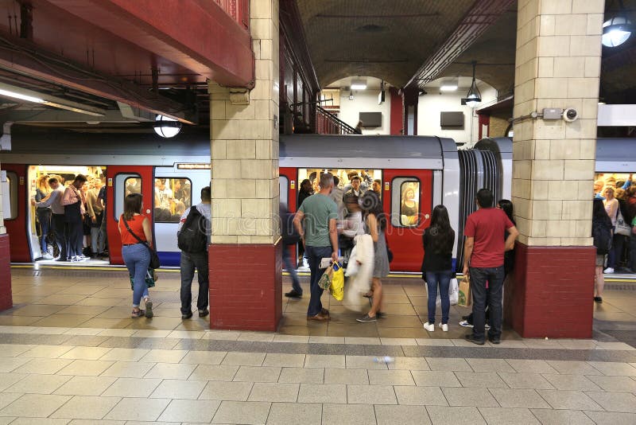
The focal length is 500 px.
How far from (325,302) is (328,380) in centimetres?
287

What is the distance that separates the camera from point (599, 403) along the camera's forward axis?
4348 millimetres

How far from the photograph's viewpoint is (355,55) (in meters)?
15.8

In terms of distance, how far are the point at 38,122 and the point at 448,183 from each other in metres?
7.13

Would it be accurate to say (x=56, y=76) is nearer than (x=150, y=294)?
Yes

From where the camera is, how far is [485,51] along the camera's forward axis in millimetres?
14555

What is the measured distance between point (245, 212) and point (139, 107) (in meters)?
1.89

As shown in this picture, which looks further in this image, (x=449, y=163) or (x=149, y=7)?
(x=449, y=163)

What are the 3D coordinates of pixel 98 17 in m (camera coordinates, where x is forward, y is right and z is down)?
(3.07, -1.34, -1.19)

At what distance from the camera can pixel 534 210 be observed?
19.5 ft

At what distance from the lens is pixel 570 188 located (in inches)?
234

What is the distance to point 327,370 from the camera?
5.00m

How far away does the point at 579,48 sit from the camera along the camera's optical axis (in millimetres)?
5805

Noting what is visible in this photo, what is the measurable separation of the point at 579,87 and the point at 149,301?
602 centimetres

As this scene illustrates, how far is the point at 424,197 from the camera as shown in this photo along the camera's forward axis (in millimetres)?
9219

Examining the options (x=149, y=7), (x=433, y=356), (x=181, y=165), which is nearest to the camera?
(x=149, y=7)

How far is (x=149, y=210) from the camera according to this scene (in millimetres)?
9523

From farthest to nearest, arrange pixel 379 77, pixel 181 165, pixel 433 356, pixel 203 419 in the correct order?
1. pixel 379 77
2. pixel 181 165
3. pixel 433 356
4. pixel 203 419

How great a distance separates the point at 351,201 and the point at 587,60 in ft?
10.6

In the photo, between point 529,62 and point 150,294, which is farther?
point 150,294

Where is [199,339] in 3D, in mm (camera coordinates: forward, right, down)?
(5855, -1386, 1479)

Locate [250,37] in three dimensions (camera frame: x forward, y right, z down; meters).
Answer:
(5.85, -0.79, -2.03)

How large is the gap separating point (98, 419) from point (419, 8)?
32.0 feet
